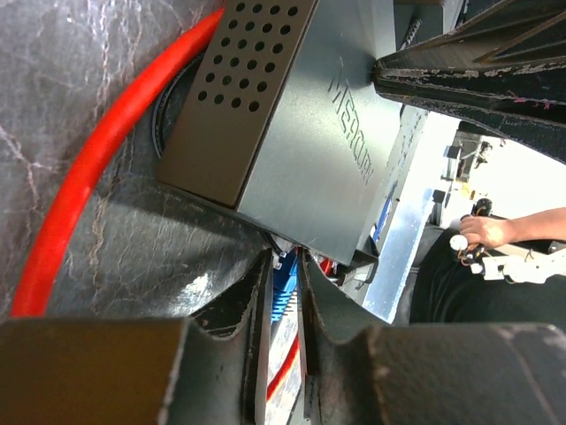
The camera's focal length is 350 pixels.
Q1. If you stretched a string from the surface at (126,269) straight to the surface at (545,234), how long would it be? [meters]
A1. 1.062 meters.

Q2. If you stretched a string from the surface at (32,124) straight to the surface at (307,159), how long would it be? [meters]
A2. 0.068 meters.

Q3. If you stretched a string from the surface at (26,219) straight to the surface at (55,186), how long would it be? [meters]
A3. 0.009 meters.

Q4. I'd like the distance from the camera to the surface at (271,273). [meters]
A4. 0.128 meters.

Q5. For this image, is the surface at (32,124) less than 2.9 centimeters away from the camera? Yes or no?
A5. No.

